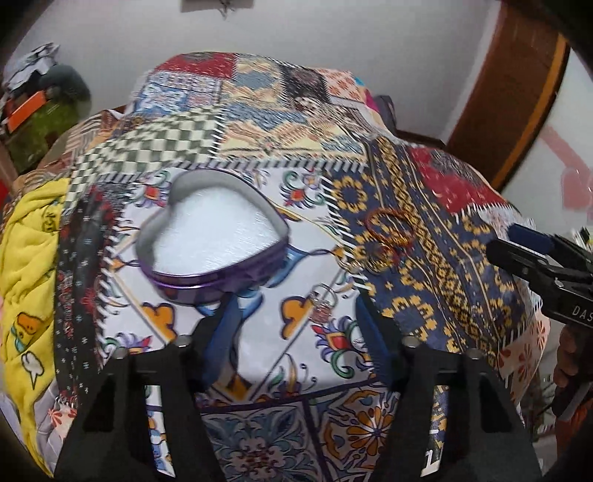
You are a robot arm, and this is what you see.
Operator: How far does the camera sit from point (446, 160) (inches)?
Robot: 11.3 in
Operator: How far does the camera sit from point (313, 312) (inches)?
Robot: 5.8 in
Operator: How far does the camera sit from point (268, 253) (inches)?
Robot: 5.4 in
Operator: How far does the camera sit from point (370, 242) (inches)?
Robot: 7.8 in
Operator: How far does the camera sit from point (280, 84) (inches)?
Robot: 21.0 in
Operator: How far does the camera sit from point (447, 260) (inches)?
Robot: 7.9 in
